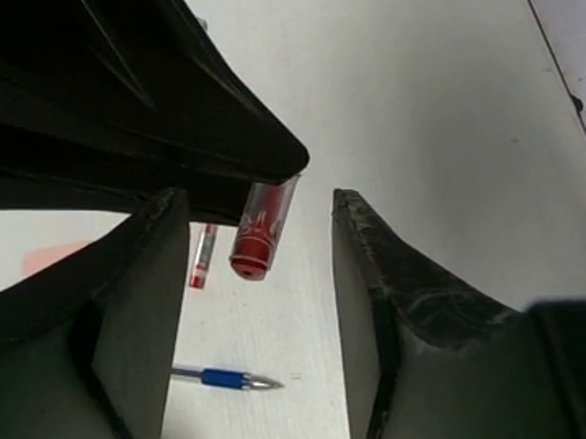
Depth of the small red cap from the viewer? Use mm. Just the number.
142

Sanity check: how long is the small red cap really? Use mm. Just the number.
22

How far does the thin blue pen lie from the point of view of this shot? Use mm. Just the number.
402

